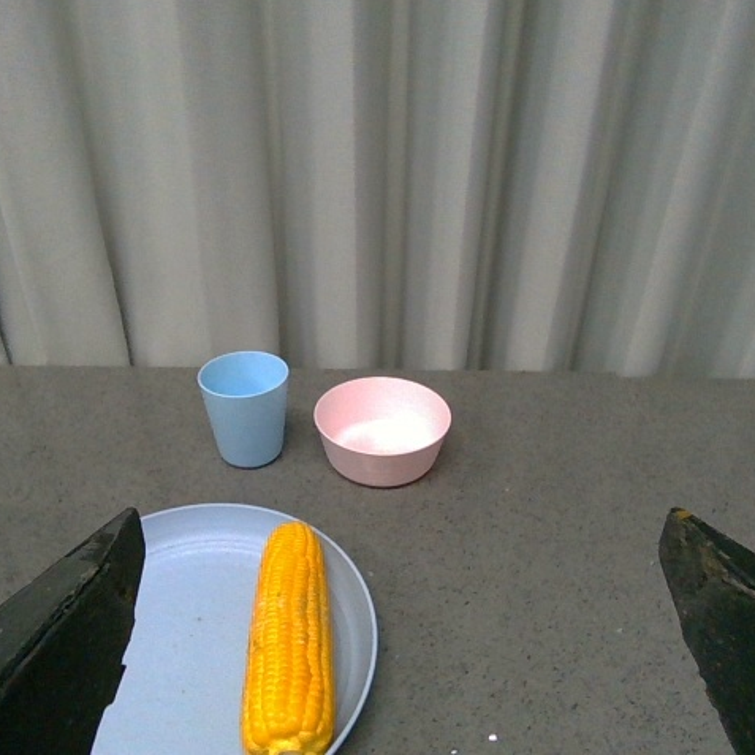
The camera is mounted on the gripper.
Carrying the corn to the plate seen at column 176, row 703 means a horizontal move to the left in the frame.
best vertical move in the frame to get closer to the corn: down
